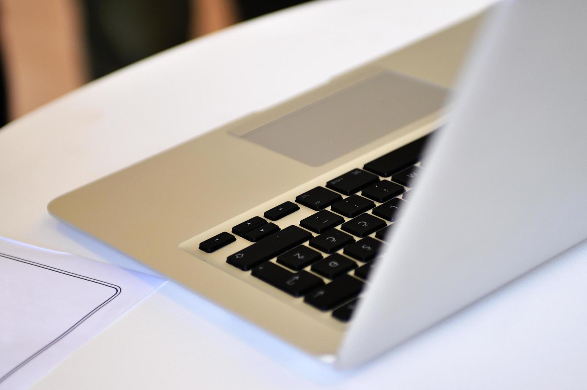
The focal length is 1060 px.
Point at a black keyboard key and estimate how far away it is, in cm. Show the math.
Pixel: (269, 248)
Edge pixels: (230, 264), (307, 231)
Size in the image = sqrt((307 - 230)^2 + (264 - 231)^2) = 84 px
True size: about 4.2 cm
Depth = focal length * true size / size in the image = 1060 * 4.2 / 84 = 53.0 cm
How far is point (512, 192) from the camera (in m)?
0.451
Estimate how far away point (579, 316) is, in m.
0.510
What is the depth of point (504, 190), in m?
0.444
